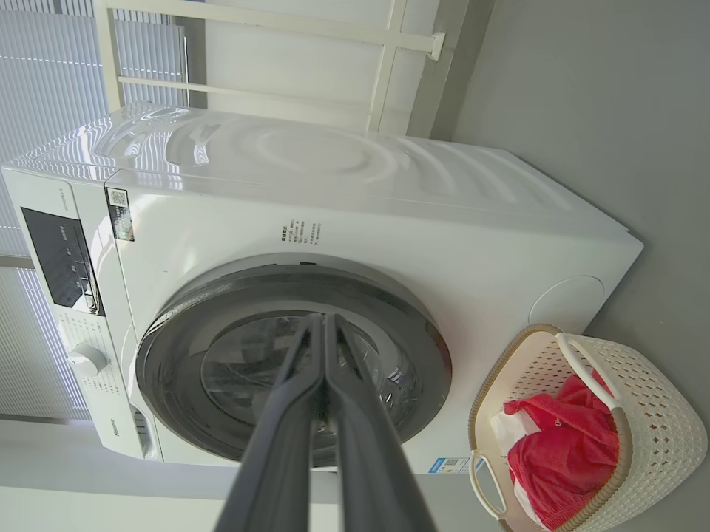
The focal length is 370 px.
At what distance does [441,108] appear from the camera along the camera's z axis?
1.04 m

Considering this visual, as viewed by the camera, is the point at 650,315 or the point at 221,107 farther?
the point at 221,107

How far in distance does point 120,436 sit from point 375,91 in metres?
1.05

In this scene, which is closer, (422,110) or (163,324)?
(163,324)

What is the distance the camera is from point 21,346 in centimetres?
152.7

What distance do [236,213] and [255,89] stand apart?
863mm

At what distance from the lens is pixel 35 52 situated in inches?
38.50

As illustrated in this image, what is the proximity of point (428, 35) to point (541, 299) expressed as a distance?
891 millimetres

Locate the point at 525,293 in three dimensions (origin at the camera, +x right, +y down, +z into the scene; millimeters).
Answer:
(218, 36, 503)

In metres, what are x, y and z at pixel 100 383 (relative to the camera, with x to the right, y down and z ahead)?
(-0.416, 0.194, 0.542)

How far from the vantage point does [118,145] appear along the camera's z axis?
45.1cm

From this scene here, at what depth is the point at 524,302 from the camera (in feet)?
1.68

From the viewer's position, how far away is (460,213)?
449 mm

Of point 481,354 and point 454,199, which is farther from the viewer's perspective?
point 481,354

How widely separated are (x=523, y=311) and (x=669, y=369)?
0.17 m

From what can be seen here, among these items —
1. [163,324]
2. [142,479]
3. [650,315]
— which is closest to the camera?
[163,324]

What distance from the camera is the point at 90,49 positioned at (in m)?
1.00

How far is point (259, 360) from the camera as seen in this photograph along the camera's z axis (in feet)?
1.83

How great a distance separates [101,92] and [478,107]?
1150 mm

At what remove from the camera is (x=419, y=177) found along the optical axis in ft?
1.74

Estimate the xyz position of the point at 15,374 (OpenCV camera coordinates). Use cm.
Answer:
(-173.2, 56.3, 161.7)

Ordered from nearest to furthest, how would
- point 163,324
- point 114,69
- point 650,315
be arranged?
point 163,324 → point 650,315 → point 114,69

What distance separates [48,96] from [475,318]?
4.675 ft
